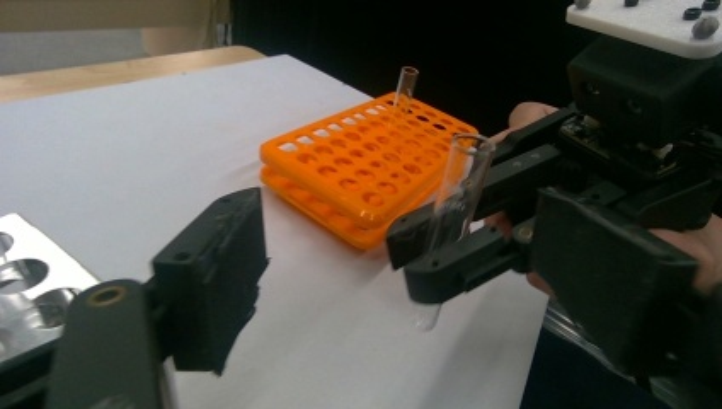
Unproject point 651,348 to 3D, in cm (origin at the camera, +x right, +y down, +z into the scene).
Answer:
(5.5, 2.7, 7.0)

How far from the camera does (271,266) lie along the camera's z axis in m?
0.274

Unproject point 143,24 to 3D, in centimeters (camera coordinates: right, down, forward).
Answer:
(-89.0, -73.8, 150.4)

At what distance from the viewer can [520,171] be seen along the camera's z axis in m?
0.162

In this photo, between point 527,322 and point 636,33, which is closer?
point 636,33

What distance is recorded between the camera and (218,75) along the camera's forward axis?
1.638ft

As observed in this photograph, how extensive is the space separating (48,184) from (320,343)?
243mm

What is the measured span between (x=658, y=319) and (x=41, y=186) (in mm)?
367

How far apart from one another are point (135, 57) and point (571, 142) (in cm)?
233.0

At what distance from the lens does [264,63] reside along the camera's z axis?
56.7 centimetres

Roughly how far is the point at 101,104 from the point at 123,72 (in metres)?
0.129

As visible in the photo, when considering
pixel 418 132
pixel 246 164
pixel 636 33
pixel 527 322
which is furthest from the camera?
pixel 418 132

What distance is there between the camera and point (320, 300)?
26.0 centimetres

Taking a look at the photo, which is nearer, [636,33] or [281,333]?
[636,33]

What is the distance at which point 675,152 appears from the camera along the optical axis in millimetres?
138

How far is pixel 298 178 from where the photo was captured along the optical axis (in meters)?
0.292

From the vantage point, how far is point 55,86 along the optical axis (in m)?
0.421
